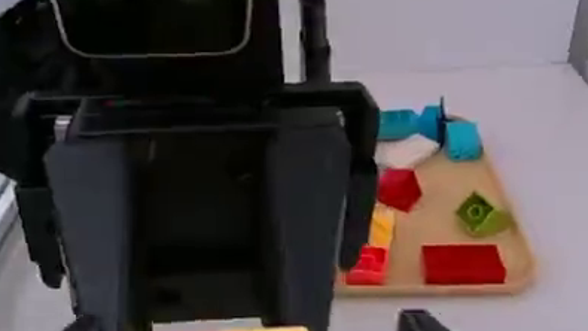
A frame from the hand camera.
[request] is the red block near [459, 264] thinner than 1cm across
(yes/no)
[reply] No.
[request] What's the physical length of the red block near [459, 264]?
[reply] 6.6cm.
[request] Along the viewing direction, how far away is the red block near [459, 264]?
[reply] 49.1cm.
